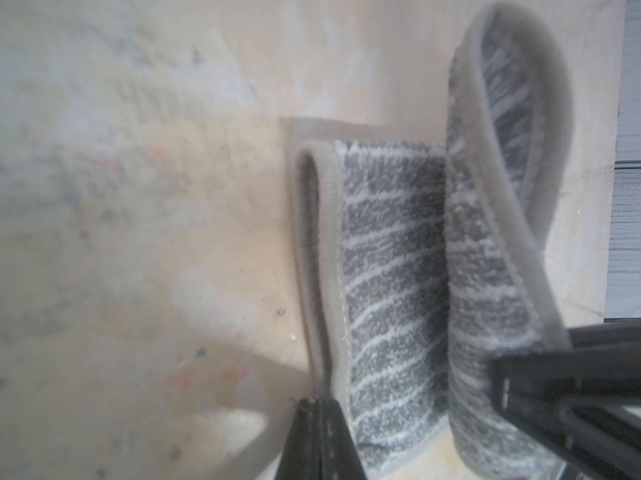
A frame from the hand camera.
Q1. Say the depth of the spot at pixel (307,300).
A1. Maybe 3.3 inches.

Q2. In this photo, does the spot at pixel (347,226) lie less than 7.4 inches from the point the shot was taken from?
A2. Yes.

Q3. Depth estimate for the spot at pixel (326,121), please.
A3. Roughly 3.3 inches.

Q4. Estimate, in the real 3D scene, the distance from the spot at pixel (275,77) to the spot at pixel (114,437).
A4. approx 3.6 inches

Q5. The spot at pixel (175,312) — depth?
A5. 2.5 inches or so.

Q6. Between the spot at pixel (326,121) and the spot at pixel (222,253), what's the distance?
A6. They're about 2.0 inches apart.

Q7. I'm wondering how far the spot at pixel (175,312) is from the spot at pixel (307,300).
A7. About 1.5 inches apart.

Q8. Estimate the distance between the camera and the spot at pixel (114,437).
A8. Estimated at 2.3 inches.

